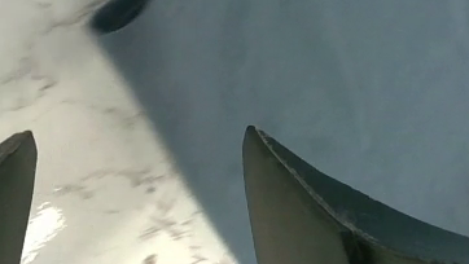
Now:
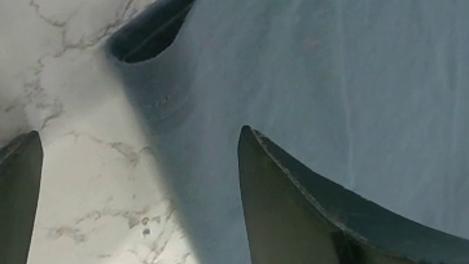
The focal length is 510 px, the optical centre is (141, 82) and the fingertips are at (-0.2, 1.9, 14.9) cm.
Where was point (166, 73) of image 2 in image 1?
[146, 45]
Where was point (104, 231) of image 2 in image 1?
[109, 188]
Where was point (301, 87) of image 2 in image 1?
[294, 50]
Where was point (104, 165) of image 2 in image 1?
[101, 128]
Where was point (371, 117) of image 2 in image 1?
[382, 77]
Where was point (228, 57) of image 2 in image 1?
[211, 26]
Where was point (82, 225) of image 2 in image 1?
[87, 183]
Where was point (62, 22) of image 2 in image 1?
[47, 3]
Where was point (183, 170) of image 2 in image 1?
[180, 135]
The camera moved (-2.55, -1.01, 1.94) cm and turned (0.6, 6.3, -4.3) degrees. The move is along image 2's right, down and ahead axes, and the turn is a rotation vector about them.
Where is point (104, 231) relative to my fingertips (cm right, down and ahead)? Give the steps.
In image 1: (109, 188)
Lens distortion: small
Corrected for the turn = (109, 188) rotated by (-0.6, -6.3, 4.3) degrees = (44, 190)
Shift in x = 44 - 104 = -60 px
Pixels from centre = 44 - 141 = -97 px
Depth = (focal length * move right - pixels from centre * move ahead) / shift = (510 * (-2.55) - (-97) * 1.94) / (-60) = (-1300.5 - (-188.18)) / (-60) = -1112.32 / (-60) = 18.5 cm
Right of the camera = (x - centre x) * depth / focal length = (104 - 141) * 18.5 / 510 = -1.3 cm
Down from the camera = (y - centre y) * depth / focal length = (231 - 82) * 18.5 / 510 = 5.4 cm
Offset = (right, down, depth) - fingertips = (-1.3, 5.4, 18.5) - (-0.2, 1.9, 14.9) = (-1.1, 3.5, 3.6) cm
Is that point where the fingertips would close? no
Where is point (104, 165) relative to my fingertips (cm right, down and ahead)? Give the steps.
In image 1: (101, 128)
Lens distortion: small
Corrected for the turn = (101, 128) rotated by (-0.6, -6.3, 4.3) degrees = (40, 129)
Shift in x = 40 - 104 = -64 px
Pixels from centre = 40 - 141 = -101 px
Depth = (focal length * move right - pixels from centre * move ahead) / shift = (510 * (-2.55) - (-101) * 1.94) / (-64) = (-1300.5 - (-195.94)) / (-64) = -1104.56 / (-64) = 17.3 cm
Right of the camera = (x - centre x) * depth / focal length = (104 - 141) * 17.3 / 510 = -1.3 cm
Down from the camera = (y - centre y) * depth / focal length = (165 - 82) * 17.3 / 510 = 2.8 cm
Offset = (right, down, depth) - fingertips = (-1.3, 2.8, 17.3) - (-0.2, 1.9, 14.9) = (-1.1, 0.9, 2.4) cm
Is that point where the fingertips would close? no
